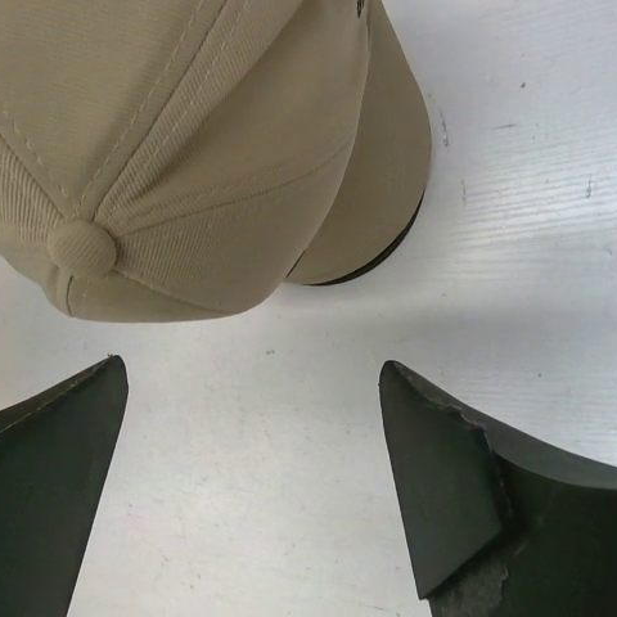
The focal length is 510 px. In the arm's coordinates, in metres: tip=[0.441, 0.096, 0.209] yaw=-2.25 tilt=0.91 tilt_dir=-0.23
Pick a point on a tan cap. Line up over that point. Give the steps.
Tan cap: pixel (165, 160)
Where the gripper would land: (415, 318)
Error right in the picture ≈ -0.005 m
Error up in the picture ≈ 0.056 m
Picture right, in the arm's axes = (cos(yaw), sin(yaw)) = (cos(-2.25), sin(-2.25)) = (-0.628, -0.778)
Picture up, in the arm's axes = (-sin(yaw), cos(yaw)) = (0.778, -0.628)
Move = error right * picture right + error up * picture up = -0.005 * (-0.628, -0.778) + 0.056 * (0.778, -0.628) = (0.047, -0.031) m
Goal = tip + move = (0.441, 0.096) + (0.047, -0.031) = (0.488, 0.065) m
Distance to move = sqrt(0.047^2 + (-0.031)^2) = 0.056 m
Already lined up (within 0.02 m)? 0.056 >= 0.02, so no
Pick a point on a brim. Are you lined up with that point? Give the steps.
Brim: pixel (368, 221)
Where the gripper would land: (415, 318)
Error right in the picture ≈ -0.013 m
Error up in the picture ≈ 0.055 m
Picture right, in the arm's axes = (cos(yaw), sin(yaw)) = (cos(-2.25), sin(-2.25)) = (-0.628, -0.778)
Picture up, in the arm's axes = (-sin(yaw), cos(yaw)) = (0.778, -0.628)
Move = error right * picture right + error up * picture up = -0.013 * (-0.628, -0.778) + 0.055 * (0.778, -0.628) = (0.051, -0.024) m
Goal = tip + move = (0.441, 0.096) + (0.051, -0.024) = (0.492, 0.072) m
Distance to move = sqrt(0.051^2 + (-0.024)^2) = 0.056 m
Lined up (within 0.02 m)? 0.056 >= 0.02, so no
